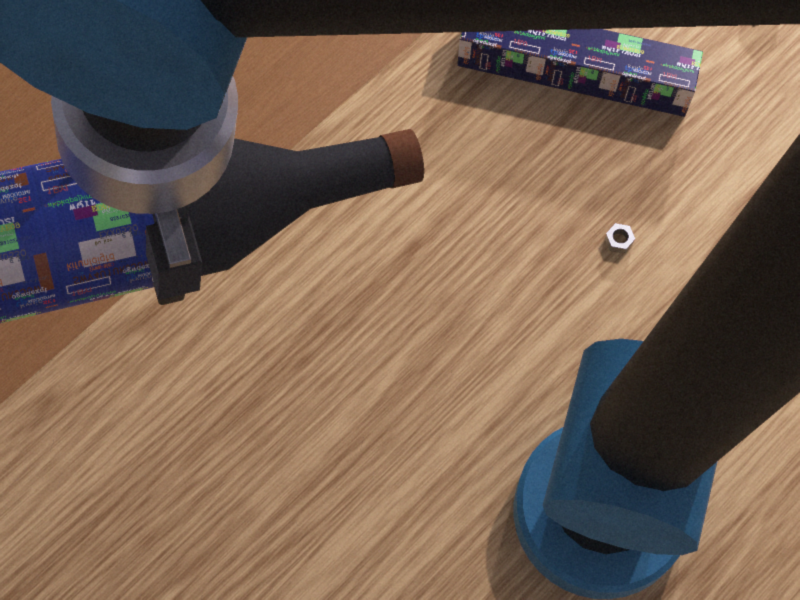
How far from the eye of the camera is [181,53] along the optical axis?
1.611 feet

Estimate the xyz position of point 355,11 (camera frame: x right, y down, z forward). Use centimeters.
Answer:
(-1.4, -9.0, 46.4)

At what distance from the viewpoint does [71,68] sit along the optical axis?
1.726ft

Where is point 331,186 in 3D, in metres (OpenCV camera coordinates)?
(-0.037, -0.061, 0.795)

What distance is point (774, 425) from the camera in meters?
1.100

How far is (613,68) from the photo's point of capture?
115.8 cm

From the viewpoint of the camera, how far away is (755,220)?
1.890 ft

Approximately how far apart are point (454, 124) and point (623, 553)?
0.370 meters

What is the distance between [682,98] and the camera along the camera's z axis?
1165mm

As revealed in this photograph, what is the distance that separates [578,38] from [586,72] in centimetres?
2.8

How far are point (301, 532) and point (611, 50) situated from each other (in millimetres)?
443

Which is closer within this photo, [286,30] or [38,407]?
[286,30]

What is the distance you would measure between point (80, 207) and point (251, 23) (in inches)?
10.89

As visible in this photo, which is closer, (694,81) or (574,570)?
(574,570)

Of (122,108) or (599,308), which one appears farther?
(599,308)

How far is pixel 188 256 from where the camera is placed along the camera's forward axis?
2.218 feet

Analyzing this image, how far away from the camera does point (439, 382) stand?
3.640 feet
